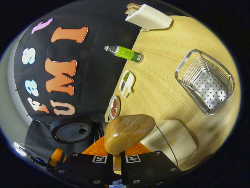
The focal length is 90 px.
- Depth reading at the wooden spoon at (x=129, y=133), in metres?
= 0.066
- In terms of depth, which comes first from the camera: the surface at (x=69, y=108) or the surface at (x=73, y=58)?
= surface at (x=73, y=58)
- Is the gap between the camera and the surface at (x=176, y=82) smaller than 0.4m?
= Yes.
